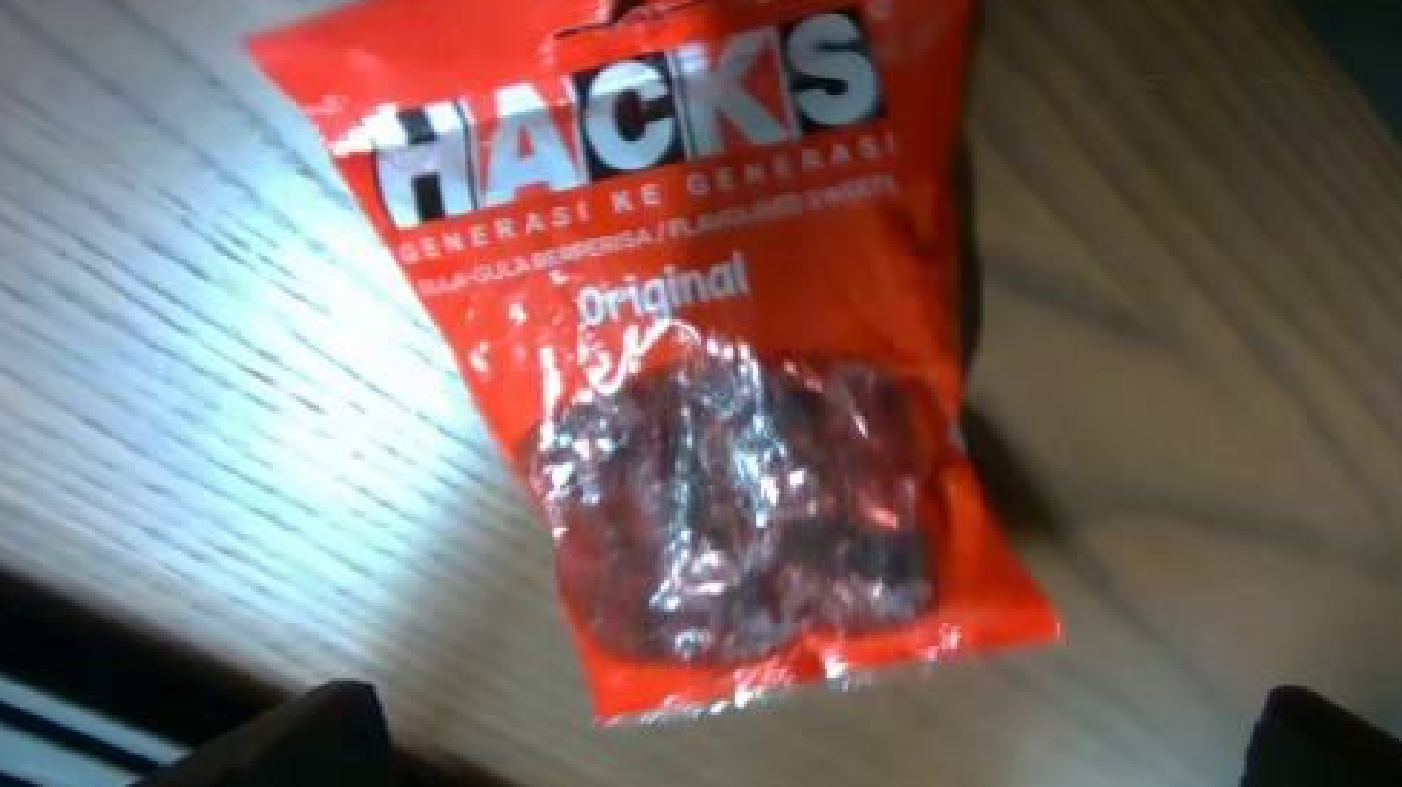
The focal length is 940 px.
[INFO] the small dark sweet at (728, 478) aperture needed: 7.2 centimeters
